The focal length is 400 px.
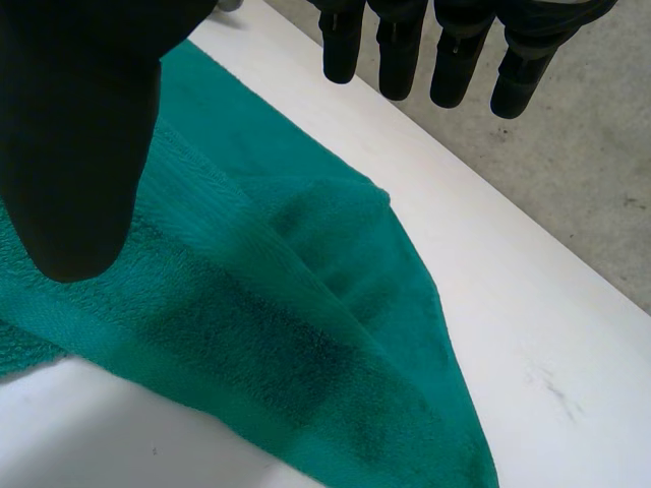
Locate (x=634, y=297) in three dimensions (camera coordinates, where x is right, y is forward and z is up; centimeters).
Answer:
(48.0, 60.9, -8.7)

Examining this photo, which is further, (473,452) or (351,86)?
(351,86)

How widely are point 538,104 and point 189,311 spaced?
61.0 centimetres

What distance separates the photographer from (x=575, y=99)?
1.889 ft

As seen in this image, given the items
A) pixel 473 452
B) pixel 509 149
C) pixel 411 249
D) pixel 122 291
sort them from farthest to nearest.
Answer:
pixel 509 149 > pixel 411 249 > pixel 473 452 > pixel 122 291

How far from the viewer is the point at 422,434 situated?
0.228 metres

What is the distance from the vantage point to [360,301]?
271mm

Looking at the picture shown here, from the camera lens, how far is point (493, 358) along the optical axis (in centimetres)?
31.4

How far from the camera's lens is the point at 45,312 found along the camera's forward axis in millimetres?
170

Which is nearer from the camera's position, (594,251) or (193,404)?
(193,404)

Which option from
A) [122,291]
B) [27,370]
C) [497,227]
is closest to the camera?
[27,370]

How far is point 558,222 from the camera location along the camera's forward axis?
634 millimetres

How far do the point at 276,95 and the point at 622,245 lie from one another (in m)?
0.552

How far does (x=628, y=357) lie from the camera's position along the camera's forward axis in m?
0.444

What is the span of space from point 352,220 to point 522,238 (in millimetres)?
355

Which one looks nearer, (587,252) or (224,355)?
(224,355)

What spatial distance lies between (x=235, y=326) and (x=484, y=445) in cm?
17.0

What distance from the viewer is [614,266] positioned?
0.611 meters

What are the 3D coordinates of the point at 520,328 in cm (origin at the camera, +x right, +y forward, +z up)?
(18.3, 36.7, -8.1)

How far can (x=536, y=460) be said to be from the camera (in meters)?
0.259

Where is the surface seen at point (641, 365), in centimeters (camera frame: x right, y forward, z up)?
(36.0, 44.8, -14.1)

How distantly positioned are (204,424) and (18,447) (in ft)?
0.216

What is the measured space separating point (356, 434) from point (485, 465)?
9.0 cm
